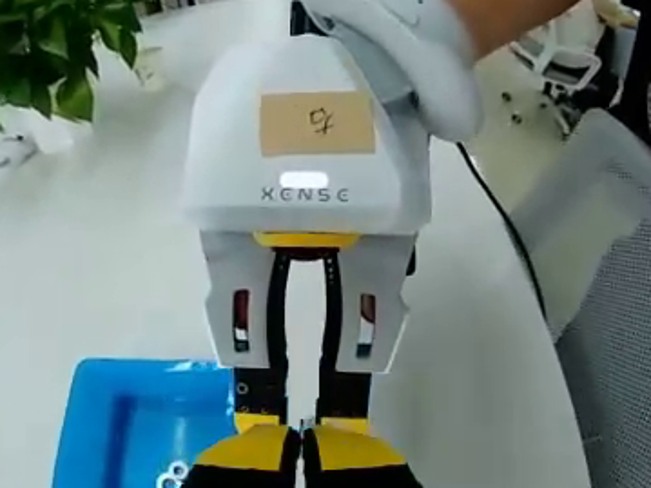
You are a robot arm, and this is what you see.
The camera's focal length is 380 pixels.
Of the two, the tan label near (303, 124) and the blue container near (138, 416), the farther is the blue container.
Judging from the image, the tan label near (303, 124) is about 2.5 cm long.
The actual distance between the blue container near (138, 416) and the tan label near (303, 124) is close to 25.9 cm.
